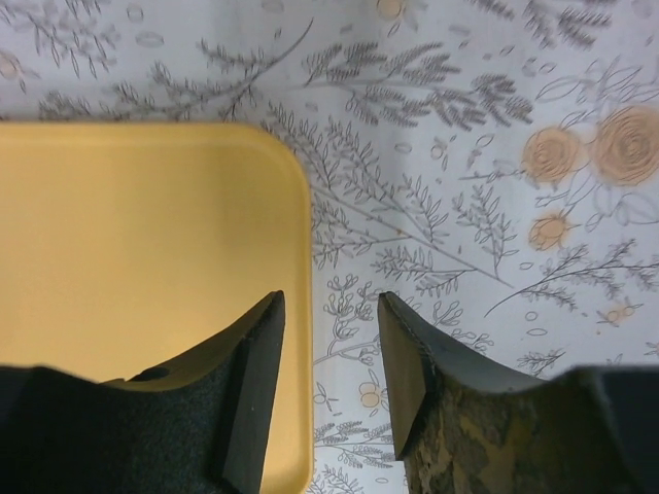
[request] What side-to-side motion aligns the claw with the yellow tray seen at (147, 232), in mm? Digits only. Use signs: + is right.
[reply] -90
[request] Distance the end effector must still advance to come level with the yellow tray seen at (147, 232), in mm? Digits only.
[reply] 52
